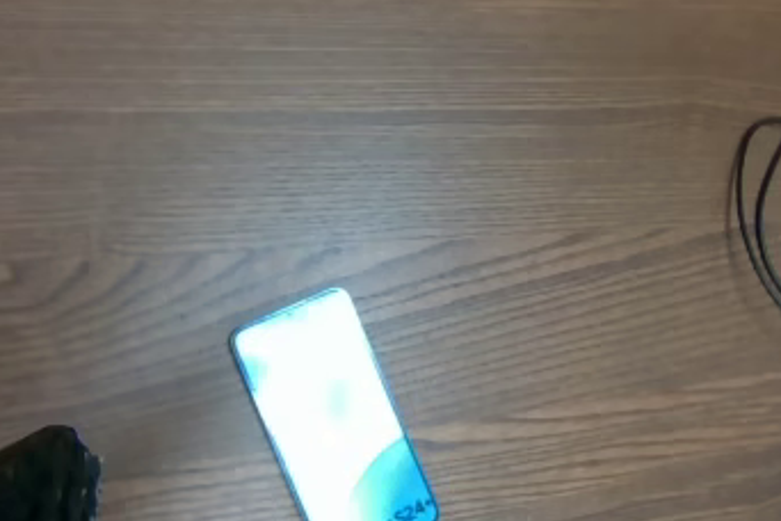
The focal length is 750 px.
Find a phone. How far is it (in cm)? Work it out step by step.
Location: (304, 353)
Edge pixels: (279, 457), (393, 409)
Span in pixels = sqrt((393 - 279)^2 + (457 - 409)^2) = 124 px
Actual span ≈ 7.2 cm
Distance from the camera = focal length * actual span / span in pixels = 750 * 7.2 / 124 = 43.5 cm
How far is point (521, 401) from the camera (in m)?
0.50
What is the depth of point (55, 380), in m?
0.41
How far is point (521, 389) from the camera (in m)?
0.51
